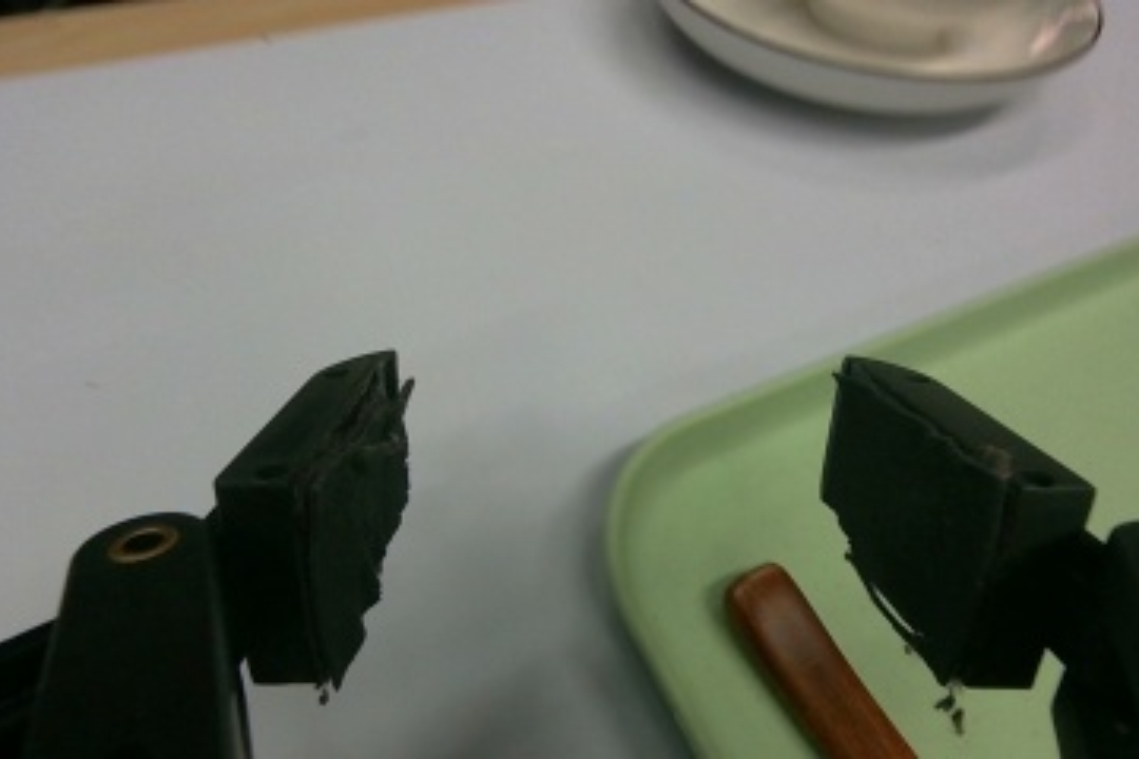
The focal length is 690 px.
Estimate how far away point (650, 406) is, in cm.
17.6
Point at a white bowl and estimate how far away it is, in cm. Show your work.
Location: (909, 77)
Endpoints: (716, 56), (1074, 56)
Apparent span = 1074 - 716 = 358 px
True span ≈ 12.3 cm
Distance from the camera = focal length × true span / apparent span = 690 × 12.3 / 358 = 23.7 cm
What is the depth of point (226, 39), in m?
0.313
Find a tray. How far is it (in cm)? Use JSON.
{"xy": [1086, 355], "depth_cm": 19.1}
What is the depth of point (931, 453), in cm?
7.9
